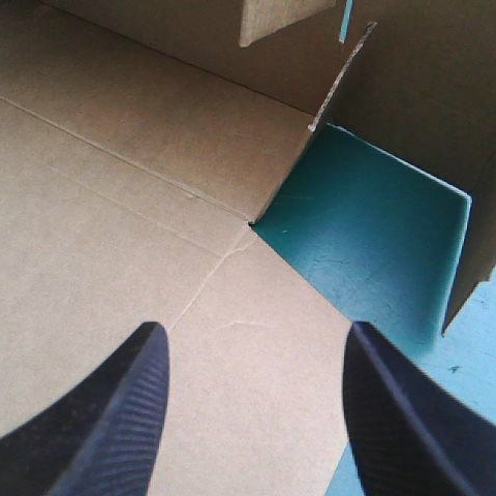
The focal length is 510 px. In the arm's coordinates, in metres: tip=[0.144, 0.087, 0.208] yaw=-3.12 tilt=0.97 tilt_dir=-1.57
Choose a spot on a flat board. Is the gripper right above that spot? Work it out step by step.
Flat board: at (73, 206)
Where the gripper would land: (237, 461)
Gap right in the image ≈ -0.099 m
Gap up in the image ≈ 0.135 m
Image right, in the arm's axes = (cos(yaw), sin(yaw)) = (cos(-3.12), sin(-3.12)) = (-1.000, -0.022)
Image up, in the arm's axes = (-sin(yaw), cos(yaw)) = (0.022, -1.000)
Move = gap right × image right + gap up × image up = -0.099 × (-1.000, -0.022) + 0.135 × (0.022, -1.000) = (0.102, -0.133) m
Goal = tip + move = (0.144, 0.087) + (0.102, -0.133) = (0.246, -0.046) m
Length of the move = √(0.102² + (-0.133)²) = 0.168 m
Lined up (within 0.02 m)? 0.168 ≥ 0.02, so no
